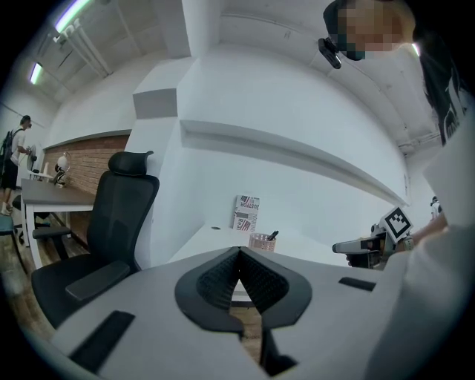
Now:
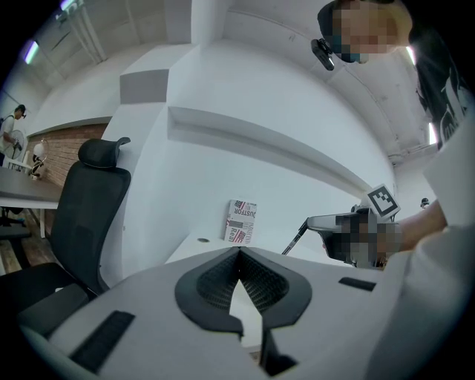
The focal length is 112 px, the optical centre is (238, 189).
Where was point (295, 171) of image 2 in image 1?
[295, 167]
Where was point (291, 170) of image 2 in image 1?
[291, 166]
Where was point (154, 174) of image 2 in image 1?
[173, 176]
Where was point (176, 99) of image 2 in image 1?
[185, 112]
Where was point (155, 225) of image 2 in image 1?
[177, 217]
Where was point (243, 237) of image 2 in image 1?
[249, 225]
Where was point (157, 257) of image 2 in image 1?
[178, 244]
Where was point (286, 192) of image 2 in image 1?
[286, 187]
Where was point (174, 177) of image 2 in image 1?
[190, 178]
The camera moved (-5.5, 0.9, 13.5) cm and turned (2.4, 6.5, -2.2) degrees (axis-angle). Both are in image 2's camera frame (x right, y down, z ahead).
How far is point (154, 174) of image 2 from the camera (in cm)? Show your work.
Same point in image 1: (173, 176)
Lens distortion: too large to triangulate
Depth by eye ~ 60.0 cm
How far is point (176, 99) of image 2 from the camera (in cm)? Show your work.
Same point in image 1: (185, 112)
Lens distortion: too large to triangulate
Depth by eye ~ 55.3 cm
